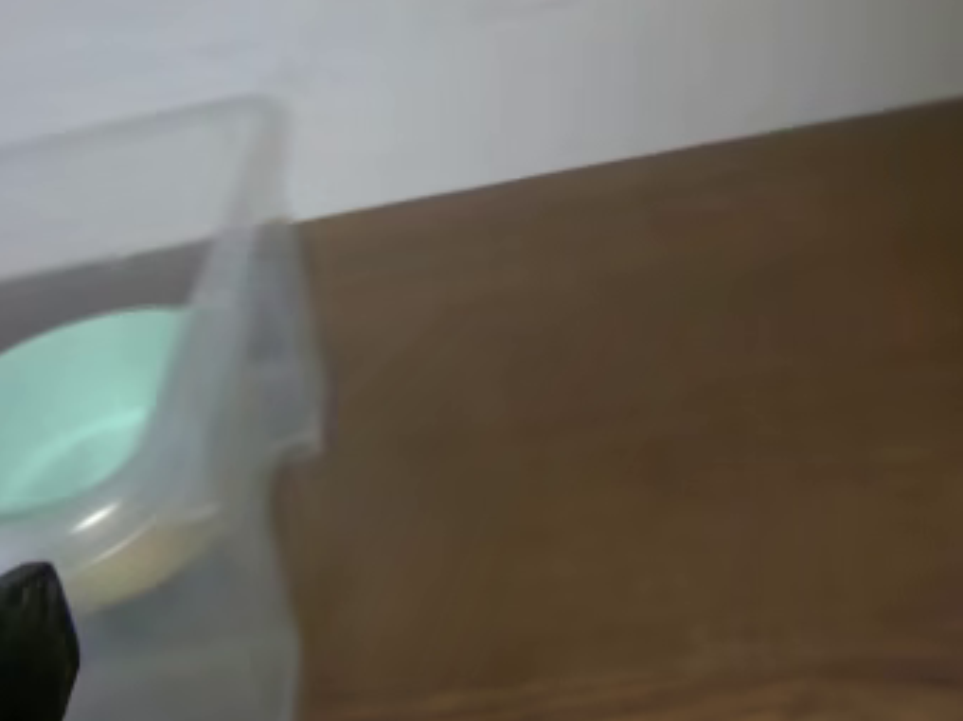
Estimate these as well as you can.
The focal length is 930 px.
Straight-line range from the fingertips to the mint green bowl at (24, 435): 34.4cm.
